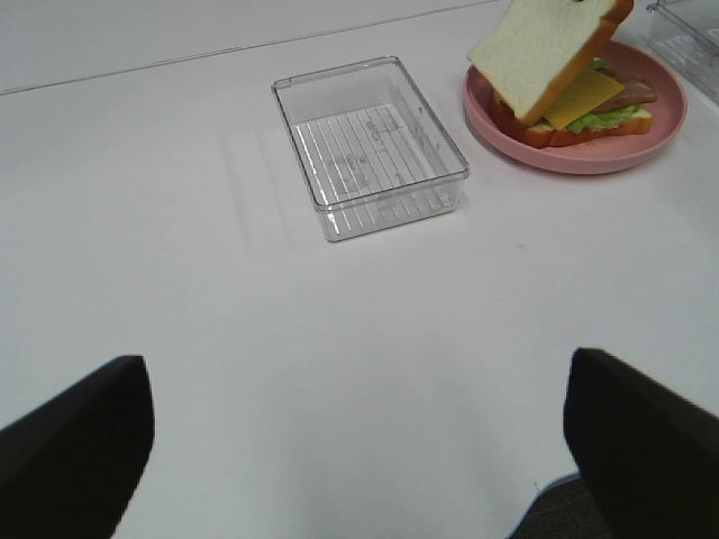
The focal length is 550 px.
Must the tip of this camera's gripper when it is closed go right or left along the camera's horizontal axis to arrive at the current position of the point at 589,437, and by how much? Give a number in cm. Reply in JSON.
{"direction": "right", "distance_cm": 4.6}

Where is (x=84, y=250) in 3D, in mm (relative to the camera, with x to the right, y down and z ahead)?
(-234, 5, 480)

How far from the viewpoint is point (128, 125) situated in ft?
1.95

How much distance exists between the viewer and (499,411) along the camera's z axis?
1.214 feet

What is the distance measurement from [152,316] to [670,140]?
465mm

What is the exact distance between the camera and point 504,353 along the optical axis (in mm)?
398

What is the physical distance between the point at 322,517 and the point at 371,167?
313mm

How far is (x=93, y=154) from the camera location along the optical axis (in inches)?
22.23

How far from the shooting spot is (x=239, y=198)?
0.52 meters

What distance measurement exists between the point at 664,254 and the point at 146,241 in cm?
43.2

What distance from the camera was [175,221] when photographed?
0.50 m

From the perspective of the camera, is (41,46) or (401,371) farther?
(41,46)

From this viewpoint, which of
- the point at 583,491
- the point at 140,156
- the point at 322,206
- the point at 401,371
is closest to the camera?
the point at 583,491

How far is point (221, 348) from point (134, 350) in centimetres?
6.5

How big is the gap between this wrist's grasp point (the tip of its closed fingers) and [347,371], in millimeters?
279

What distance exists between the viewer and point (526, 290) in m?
0.43

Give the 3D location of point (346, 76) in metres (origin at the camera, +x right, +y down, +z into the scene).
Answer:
(-0.011, -0.171, 0.566)

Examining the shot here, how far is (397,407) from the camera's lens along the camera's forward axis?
37.5 centimetres

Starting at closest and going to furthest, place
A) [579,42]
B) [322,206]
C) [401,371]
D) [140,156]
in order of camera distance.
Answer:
[401,371]
[322,206]
[579,42]
[140,156]

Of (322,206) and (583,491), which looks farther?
(322,206)

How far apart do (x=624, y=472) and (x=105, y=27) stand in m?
0.81

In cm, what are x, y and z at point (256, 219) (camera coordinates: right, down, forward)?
(-9.0, -2.3, 49.6)

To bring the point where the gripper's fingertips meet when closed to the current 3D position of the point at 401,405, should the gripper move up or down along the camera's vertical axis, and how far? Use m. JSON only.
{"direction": "down", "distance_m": 0.077}

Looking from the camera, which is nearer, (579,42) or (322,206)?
(322,206)

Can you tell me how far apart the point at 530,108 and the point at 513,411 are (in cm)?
27.4

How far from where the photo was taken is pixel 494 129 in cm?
52.4

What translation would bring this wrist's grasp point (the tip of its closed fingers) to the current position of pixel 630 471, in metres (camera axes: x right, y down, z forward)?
(0.048, 0.008, -0.023)
